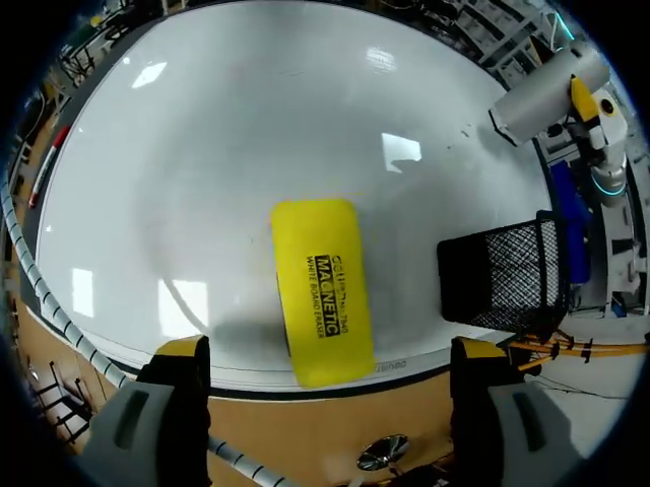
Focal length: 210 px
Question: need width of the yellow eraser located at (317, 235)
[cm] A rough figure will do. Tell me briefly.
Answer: The width of the yellow eraser located at (317, 235) is 5 cm.

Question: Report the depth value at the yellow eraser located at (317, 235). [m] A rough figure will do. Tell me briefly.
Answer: The distance between the lens and the yellow eraser located at (317, 235) is 0.12 m.

